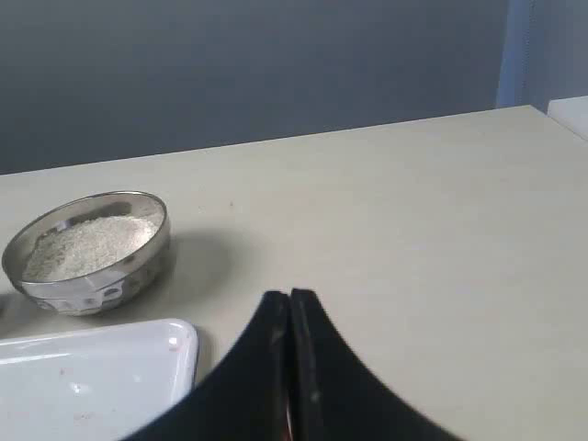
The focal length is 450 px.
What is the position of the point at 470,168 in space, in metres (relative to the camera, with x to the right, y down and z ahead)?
(0.208, -0.037, 0.533)

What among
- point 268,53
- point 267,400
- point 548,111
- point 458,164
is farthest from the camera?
point 268,53

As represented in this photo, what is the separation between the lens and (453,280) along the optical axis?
1.255 ft

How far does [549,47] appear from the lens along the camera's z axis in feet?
2.662

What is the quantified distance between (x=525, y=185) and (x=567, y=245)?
105 millimetres

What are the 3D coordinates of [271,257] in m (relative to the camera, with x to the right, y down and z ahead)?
(-0.021, 0.056, 0.439)

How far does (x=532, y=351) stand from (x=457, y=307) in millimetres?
59

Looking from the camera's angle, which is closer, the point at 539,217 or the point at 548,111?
the point at 539,217

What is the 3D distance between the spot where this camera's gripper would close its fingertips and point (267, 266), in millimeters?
310

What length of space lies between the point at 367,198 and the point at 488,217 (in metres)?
0.124

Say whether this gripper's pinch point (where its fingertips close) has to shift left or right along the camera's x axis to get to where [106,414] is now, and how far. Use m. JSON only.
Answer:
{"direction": "left", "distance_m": 0.128}

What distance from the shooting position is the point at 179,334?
1.185ft

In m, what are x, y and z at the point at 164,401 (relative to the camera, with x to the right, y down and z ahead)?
(-0.089, 0.140, 0.318)

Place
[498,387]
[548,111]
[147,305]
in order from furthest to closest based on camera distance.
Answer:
[548,111], [147,305], [498,387]

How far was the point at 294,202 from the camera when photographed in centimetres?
52.0

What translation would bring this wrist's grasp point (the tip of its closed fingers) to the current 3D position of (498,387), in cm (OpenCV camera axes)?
(13.3, 8.9, 17.6)

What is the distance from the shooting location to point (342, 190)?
52.8 cm

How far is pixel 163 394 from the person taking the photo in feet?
1.058

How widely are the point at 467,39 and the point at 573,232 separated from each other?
0.533 meters

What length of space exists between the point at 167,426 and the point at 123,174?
0.628 metres

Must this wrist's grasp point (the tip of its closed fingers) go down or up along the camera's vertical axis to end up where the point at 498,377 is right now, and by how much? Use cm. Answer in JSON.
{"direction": "down", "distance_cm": 8.5}

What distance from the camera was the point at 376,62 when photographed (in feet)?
2.768

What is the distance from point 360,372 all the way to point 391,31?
0.828m

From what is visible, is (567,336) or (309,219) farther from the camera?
(309,219)

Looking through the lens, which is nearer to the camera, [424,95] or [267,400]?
[267,400]

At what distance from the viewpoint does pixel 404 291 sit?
0.378m

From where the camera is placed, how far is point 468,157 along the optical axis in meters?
0.557
